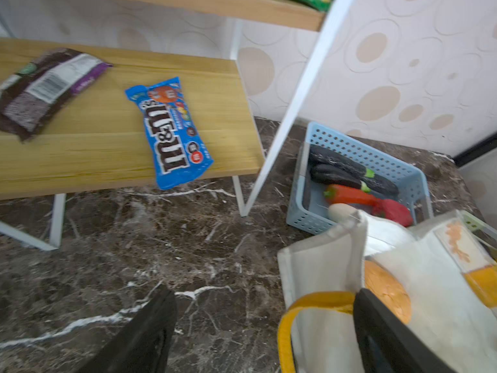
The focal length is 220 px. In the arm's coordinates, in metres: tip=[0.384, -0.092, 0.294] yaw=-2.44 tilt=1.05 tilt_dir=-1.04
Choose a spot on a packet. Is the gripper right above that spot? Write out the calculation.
Packet: at (171, 133)
Where the gripper would land: (209, 319)
Error right in the picture ≈ -0.074 m
Error up in the picture ≈ 0.160 m
Picture right, in the arm's axes = (cos(yaw), sin(yaw)) = (cos(-2.44), sin(-2.44)) = (-0.764, -0.645)
Picture up, in the arm's axes = (-sin(yaw), cos(yaw)) = (0.645, -0.764)
Move = error right × picture right + error up × picture up = -0.074 × (-0.764, -0.645) + 0.160 × (0.645, -0.764) = (0.160, -0.075) m
Goal = tip + move = (0.384, -0.092) + (0.160, -0.075) = (0.544, -0.167) m
Length of the move = √(0.160² + (-0.075)²) = 0.177 m
Lined up (within 0.02 m)? 0.177 ≥ 0.02, so no
